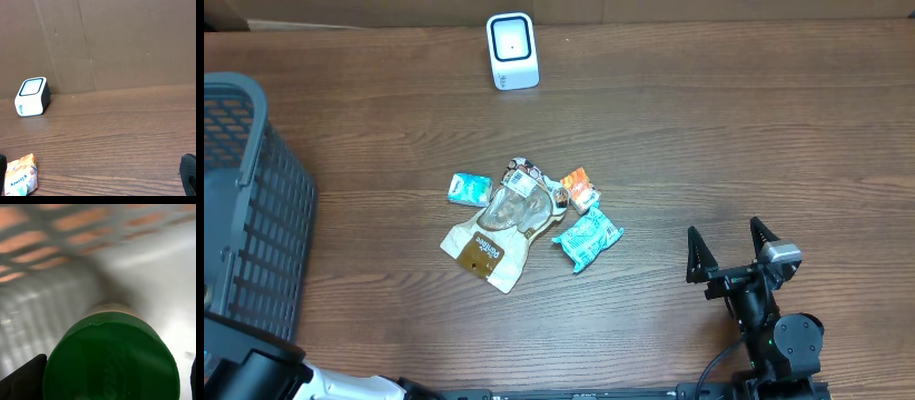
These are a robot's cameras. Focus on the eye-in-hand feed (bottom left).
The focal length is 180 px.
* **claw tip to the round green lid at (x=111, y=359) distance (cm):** 2.2
